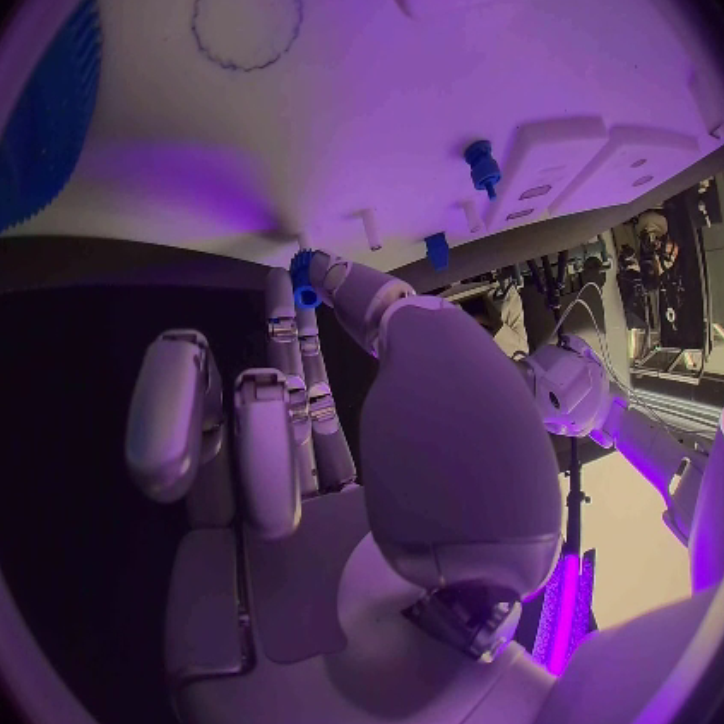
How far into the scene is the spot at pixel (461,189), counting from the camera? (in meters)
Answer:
0.119 m
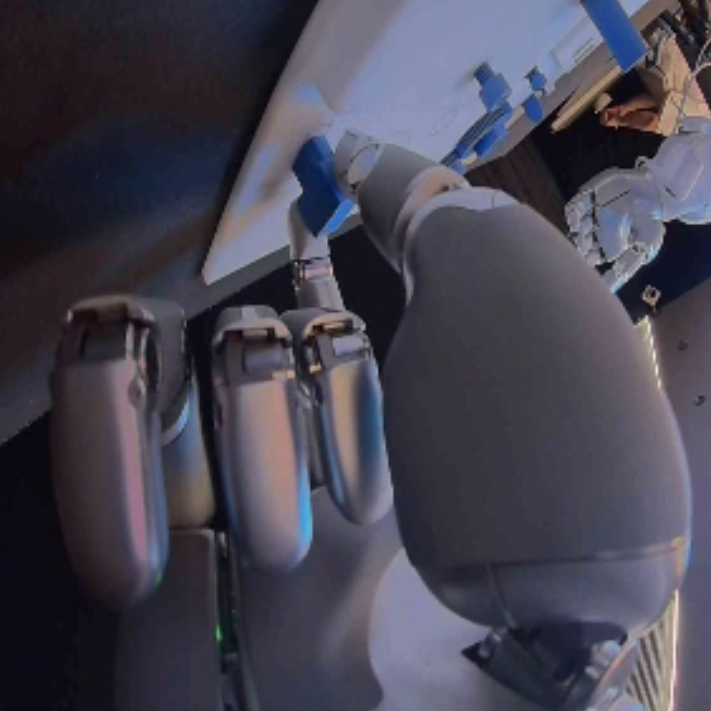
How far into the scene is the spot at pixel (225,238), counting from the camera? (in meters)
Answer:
0.142 m
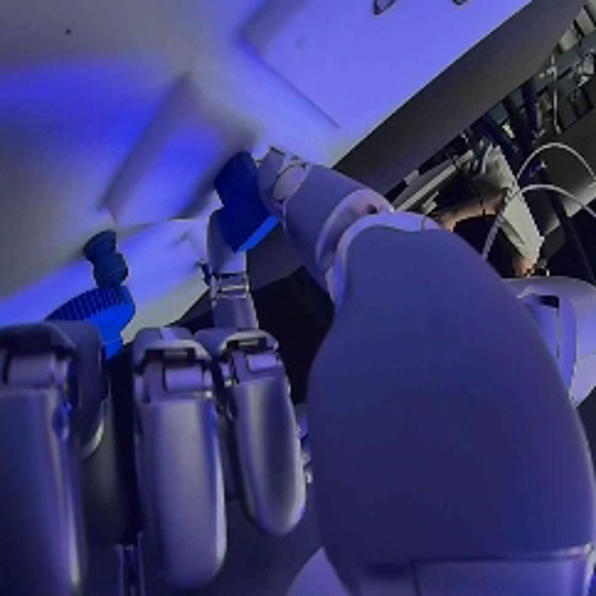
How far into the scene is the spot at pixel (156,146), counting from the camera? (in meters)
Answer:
0.092 m
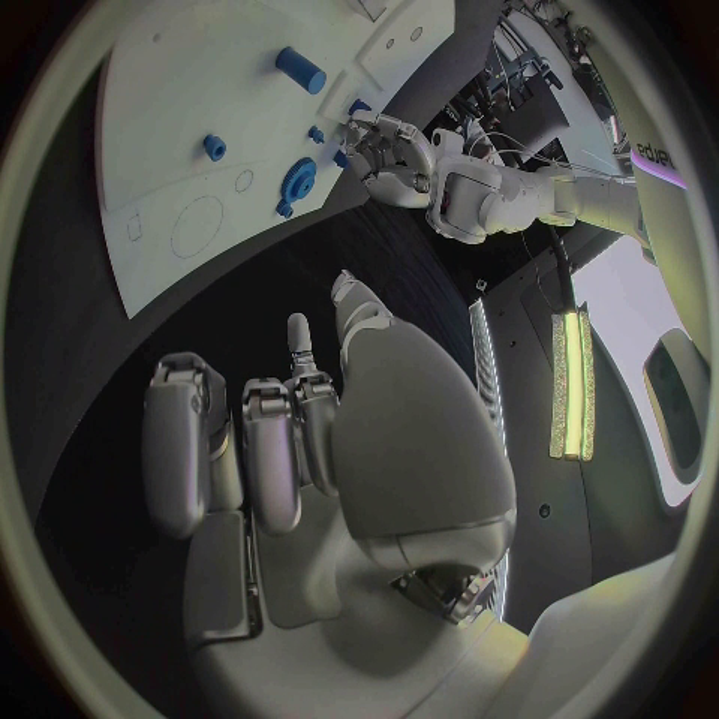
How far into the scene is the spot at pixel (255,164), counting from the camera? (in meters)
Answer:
0.158 m
